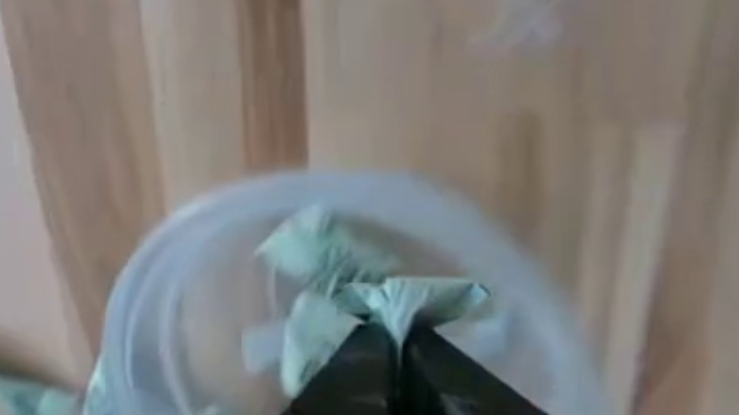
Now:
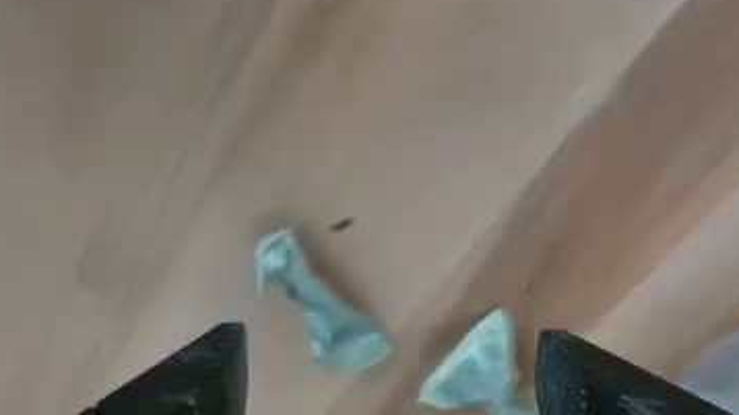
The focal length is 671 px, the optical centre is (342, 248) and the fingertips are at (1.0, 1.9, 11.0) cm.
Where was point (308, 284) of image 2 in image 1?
out of view
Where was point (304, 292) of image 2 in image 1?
out of view
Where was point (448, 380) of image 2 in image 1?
[87, 408]
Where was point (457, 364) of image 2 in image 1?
[92, 392]
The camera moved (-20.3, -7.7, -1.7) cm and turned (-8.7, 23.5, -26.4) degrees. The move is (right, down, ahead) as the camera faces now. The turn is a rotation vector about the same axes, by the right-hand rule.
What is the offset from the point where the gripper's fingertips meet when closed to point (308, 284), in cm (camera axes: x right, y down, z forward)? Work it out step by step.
In image 1: out of view, so can't triangulate
Estimated depth ≈ 18.6 cm
Right of the camera = (x - centre x) · depth / focal length = (308 - 342) · 18.6 / 671 = -0.9 cm
Down from the camera = (y - centre y) · depth / focal length = (284 - 248) · 18.6 / 671 = 1.0 cm
Offset = (right, down, depth) - fingertips = (-0.9, 1.0, 18.6) - (1.0, 1.9, 11.0) = (-1.9, -0.9, 7.6) cm
Would the fingertips close on that exact spot? no
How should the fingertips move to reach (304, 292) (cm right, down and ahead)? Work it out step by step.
In image 1: out of view, so can't triangulate
Estimated depth ≈ 18.8 cm
Right of the camera = (x - centre x) · depth / focal length = (304 - 342) · 18.8 / 671 = -1.1 cm
Down from the camera = (y - centre y) · depth / focal length = (292 - 248) · 18.8 / 671 = 1.2 cm
Offset = (right, down, depth) - fingertips = (-1.1, 1.2, 18.8) - (1.0, 1.9, 11.0) = (-2.1, -0.7, 7.8) cm
Would the fingertips close on that exact spot? no
